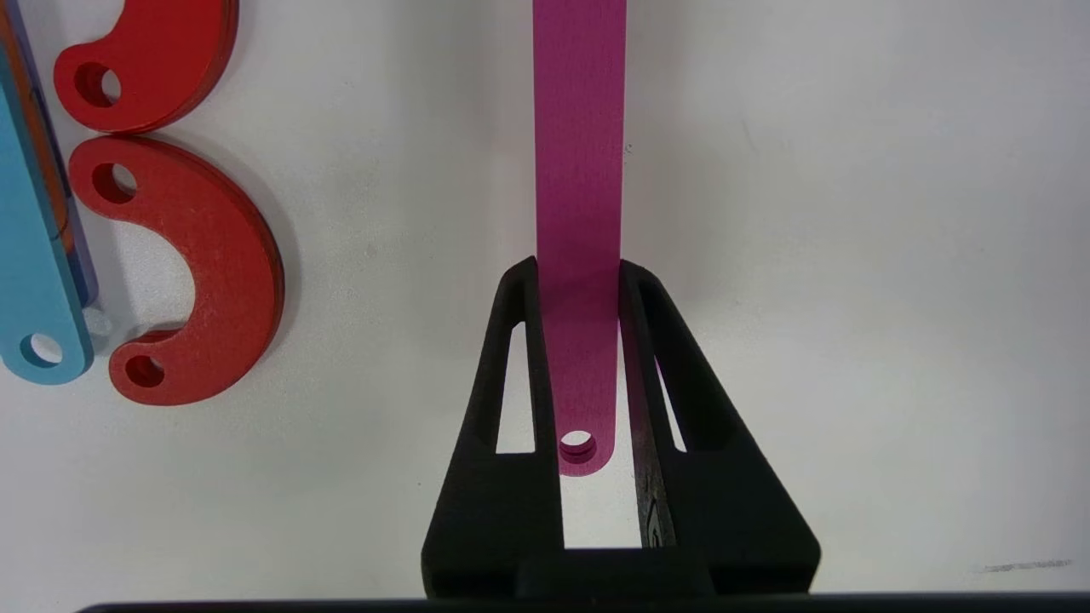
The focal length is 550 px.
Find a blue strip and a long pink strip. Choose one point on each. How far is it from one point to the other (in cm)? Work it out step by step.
Blue strip: pixel (34, 254), depth ≈ 13.2 cm
Long pink strip: pixel (579, 170), depth ≈ 11.1 cm
Offset in the image plane ≈ 13.1 cm
Depth offset = 13.2 - 11.1 = 2.1 cm
Distance = √(offset in the image plane² + depth offset²) = √(13.1² + 2.1²) = 13.3 cm
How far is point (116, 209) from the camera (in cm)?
13.3
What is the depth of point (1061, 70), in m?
0.14
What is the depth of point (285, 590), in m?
0.18
